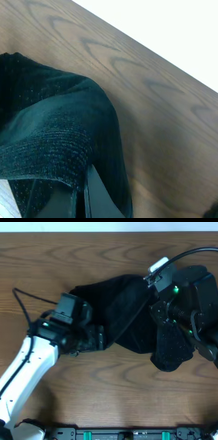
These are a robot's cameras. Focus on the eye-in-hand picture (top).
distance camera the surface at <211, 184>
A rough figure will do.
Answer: 47cm.
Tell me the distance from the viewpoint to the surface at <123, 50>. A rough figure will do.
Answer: I'd say 55cm.
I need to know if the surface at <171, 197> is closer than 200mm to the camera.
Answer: Nope.
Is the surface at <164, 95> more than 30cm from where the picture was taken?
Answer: Yep.
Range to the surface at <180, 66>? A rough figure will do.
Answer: Somewhere near 58cm.
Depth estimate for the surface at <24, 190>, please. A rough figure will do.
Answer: 33cm, roughly.
